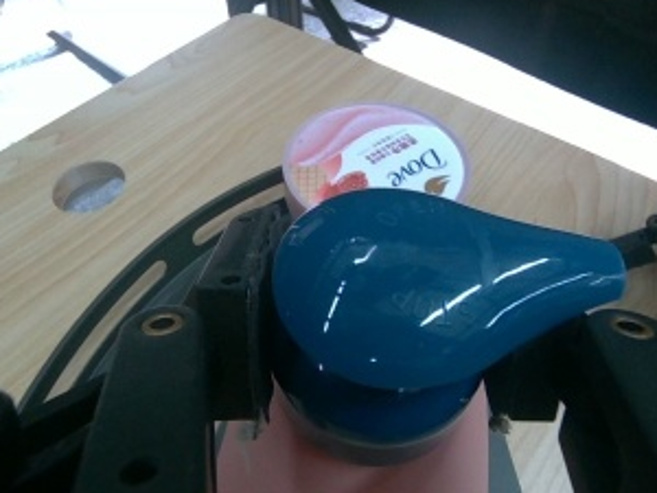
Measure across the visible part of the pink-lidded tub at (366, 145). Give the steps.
Real size ≈ 9.4 cm
Opposite edges: (282, 164), (461, 145)
Size in the image = √((461 − 282)² + (164 − 145)²) = 180 px
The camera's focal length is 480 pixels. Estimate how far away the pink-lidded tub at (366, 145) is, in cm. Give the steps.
Depth = focal length × real size ÷ size in the image = 480 × 9.4 ÷ 180 = 25.1 cm
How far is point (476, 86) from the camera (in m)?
1.286
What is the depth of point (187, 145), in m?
0.358
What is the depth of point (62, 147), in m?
0.359
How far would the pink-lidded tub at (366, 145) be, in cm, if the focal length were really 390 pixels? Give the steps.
Depth = focal length × real size ÷ size in the image = 390 × 9.4 ÷ 180 = 20.4 cm
